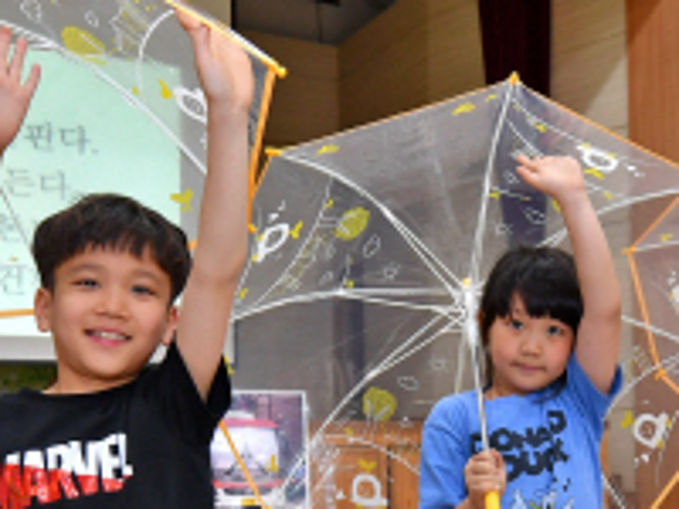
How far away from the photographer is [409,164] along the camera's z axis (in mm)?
1882

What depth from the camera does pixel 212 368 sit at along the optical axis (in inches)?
51.9

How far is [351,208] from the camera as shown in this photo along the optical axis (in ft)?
6.22

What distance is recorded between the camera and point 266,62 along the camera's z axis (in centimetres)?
137

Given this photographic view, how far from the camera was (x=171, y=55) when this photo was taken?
1.41m

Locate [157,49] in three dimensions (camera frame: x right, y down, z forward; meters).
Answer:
(-0.21, -0.24, 1.40)

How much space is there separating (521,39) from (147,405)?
904 centimetres

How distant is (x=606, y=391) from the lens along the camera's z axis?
1.70 m

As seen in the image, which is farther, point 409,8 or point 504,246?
point 409,8

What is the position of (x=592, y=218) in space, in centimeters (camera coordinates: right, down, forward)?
(38, -5, 161)

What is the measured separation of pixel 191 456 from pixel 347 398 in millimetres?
610

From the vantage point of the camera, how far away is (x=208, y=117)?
4.24 feet

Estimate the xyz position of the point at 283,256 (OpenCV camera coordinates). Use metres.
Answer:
(-0.09, 0.01, 1.89)

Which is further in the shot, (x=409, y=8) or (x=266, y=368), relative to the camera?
(x=409, y=8)

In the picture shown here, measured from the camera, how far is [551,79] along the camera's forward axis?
10.1m

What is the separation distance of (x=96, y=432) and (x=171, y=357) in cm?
12

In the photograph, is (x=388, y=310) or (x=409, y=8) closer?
(x=388, y=310)

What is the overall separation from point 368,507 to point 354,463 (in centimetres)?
8

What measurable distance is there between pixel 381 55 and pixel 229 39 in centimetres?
1151

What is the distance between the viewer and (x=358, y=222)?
1.89 m

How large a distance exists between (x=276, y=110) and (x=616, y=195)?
1204 centimetres
